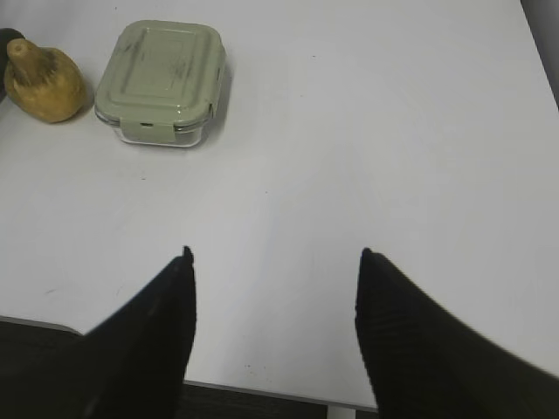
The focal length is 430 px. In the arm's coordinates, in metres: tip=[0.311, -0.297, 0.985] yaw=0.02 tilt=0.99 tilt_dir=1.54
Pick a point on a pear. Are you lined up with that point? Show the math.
Pear: pixel (42, 79)
Spot straight below the gripper: (248, 396)
Gap right in the image ~ -0.190 m
Gap up in the image ~ 0.251 m
Image right, in the arm's axes = (cos(yaw), sin(yaw)) = (cos(0.02), sin(0.02)) = (1.000, 0.020)
Image up, in the arm's axes = (-sin(yaw), cos(yaw)) = (-0.020, 1.000)
Move = gap right * image right + gap up * image up = -0.190 * (1.000, 0.020) + 0.251 * (-0.020, 1.000) = (-0.195, 0.247) m
Goal = tip + move = (0.311, -0.297) + (-0.195, 0.247) = (0.116, -0.050) m
Length of the move = sqrt((-0.195)**2 + 0.247**2) = 0.315 m
Lined up (within 0.02 m)? 0.315 >= 0.02, so no
